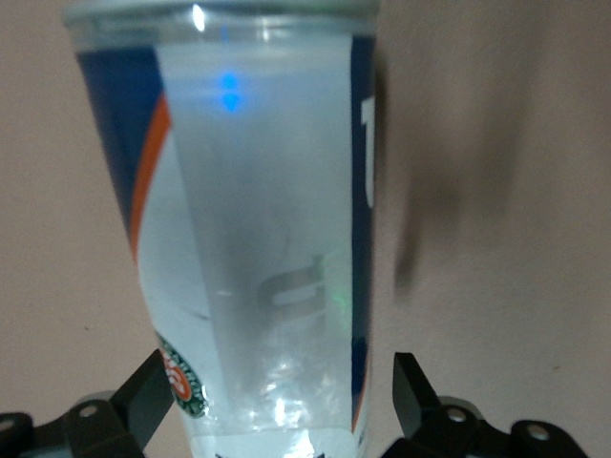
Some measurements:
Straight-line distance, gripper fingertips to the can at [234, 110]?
about 125 millimeters

